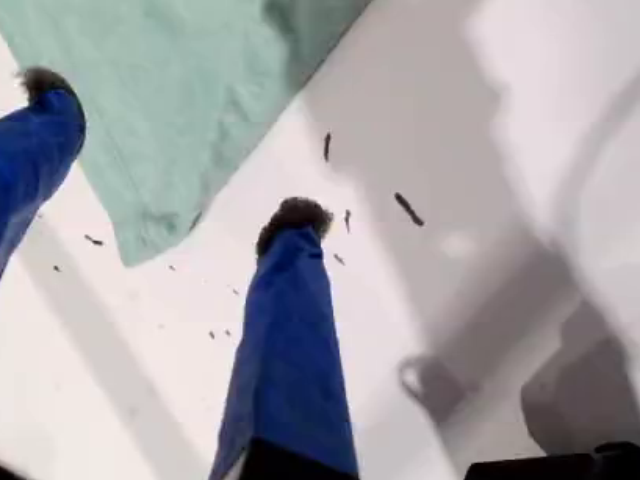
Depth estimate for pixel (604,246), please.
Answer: 25.4 centimeters
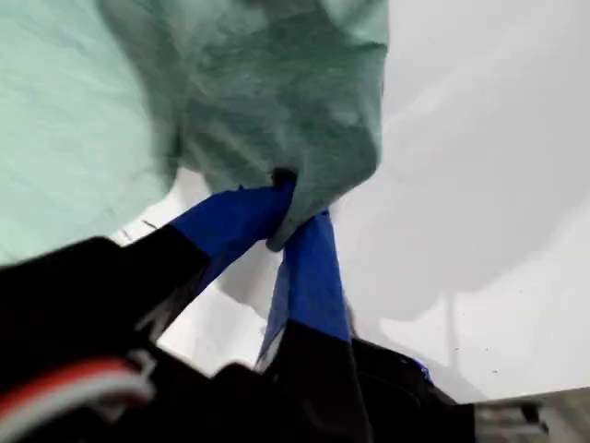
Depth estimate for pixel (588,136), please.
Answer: 12.6 centimeters
